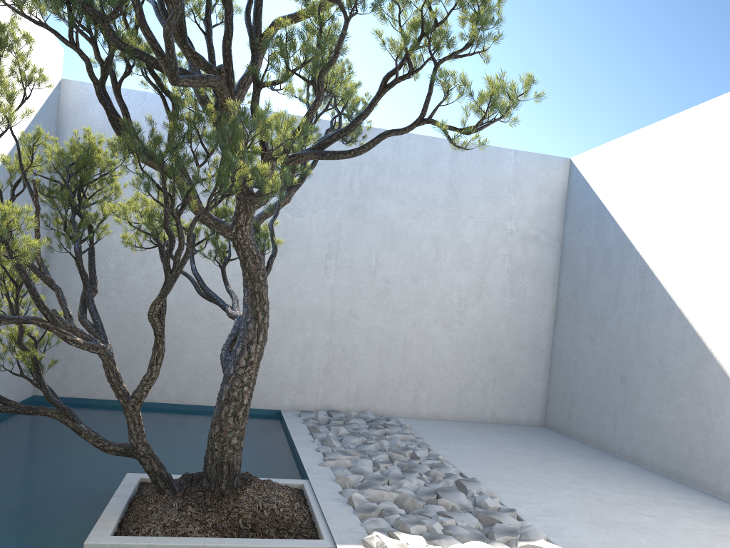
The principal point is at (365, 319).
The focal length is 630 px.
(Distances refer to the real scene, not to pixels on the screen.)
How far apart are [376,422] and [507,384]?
153 cm

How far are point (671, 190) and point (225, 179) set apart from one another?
3.98 meters

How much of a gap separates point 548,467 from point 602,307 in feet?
5.88

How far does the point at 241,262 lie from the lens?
9.90ft

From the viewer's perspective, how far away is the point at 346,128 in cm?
234

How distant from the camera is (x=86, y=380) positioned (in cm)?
557

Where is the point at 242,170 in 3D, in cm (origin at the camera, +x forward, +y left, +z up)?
(214, 41, 50)

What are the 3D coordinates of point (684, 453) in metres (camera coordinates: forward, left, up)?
(4.49, -2.28, -0.95)

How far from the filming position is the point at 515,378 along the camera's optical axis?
6.40m

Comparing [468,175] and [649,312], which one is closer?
[649,312]

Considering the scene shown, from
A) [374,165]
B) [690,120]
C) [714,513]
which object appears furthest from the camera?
[374,165]

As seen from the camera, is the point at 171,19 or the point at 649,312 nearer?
the point at 171,19

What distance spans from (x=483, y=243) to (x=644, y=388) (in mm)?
2109

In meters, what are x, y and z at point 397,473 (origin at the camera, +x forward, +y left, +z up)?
(3.85, -0.20, -0.94)

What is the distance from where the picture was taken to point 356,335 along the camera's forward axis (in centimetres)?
605

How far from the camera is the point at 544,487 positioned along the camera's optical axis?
398cm

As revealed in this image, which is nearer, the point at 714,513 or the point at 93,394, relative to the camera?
the point at 714,513

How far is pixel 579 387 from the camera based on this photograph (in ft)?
19.4

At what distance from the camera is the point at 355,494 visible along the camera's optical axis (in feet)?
10.8

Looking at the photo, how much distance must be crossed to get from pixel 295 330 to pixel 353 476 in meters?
2.48

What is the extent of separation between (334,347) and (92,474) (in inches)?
112

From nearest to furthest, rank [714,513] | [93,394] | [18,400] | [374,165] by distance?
1. [714,513]
2. [18,400]
3. [93,394]
4. [374,165]

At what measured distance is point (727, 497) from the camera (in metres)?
4.08
